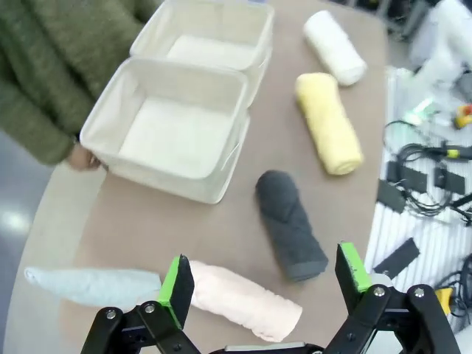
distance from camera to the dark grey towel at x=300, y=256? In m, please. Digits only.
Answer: 0.430
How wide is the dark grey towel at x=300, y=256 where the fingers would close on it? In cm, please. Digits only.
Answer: 7.4
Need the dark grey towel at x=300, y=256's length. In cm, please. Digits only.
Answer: 20.4
